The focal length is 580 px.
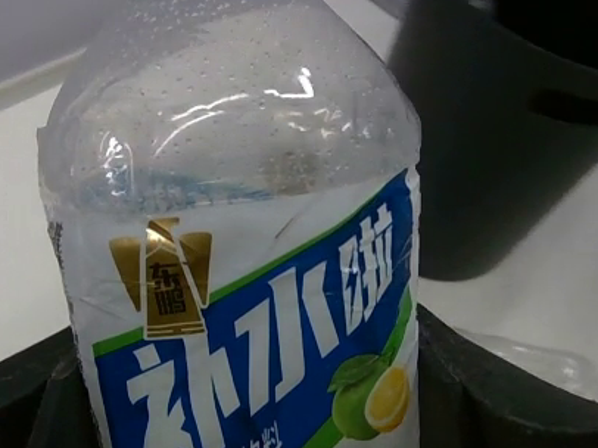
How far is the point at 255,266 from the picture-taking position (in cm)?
8.8

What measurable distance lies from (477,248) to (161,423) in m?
0.41

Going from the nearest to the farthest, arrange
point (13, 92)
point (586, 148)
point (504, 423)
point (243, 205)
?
point (504, 423), point (243, 205), point (586, 148), point (13, 92)

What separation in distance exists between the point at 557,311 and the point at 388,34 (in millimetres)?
408

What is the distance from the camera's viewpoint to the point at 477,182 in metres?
0.42

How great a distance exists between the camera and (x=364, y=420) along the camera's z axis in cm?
9.1

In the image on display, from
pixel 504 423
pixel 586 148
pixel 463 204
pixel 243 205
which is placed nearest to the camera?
pixel 504 423

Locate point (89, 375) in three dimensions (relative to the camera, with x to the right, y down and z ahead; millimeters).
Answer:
(-31, 22, 84)

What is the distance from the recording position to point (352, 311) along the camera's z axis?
91mm

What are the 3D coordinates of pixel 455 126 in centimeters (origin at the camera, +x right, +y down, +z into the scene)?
(10.9, -6.8, 40.2)

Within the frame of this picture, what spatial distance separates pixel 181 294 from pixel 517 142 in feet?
1.10

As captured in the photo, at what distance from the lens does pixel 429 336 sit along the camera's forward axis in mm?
106

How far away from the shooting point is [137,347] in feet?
0.29

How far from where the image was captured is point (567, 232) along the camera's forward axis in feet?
1.95

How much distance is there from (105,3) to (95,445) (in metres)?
0.57

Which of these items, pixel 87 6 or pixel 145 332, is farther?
pixel 87 6

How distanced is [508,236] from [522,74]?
0.15m

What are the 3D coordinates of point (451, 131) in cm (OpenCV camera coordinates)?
(10.8, -6.5, 40.8)

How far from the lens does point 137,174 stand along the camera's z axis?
89mm

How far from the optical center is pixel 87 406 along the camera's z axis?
0.09m

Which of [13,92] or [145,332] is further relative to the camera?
[13,92]

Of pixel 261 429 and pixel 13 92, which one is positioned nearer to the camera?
pixel 261 429

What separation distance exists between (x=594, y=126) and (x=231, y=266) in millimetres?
332
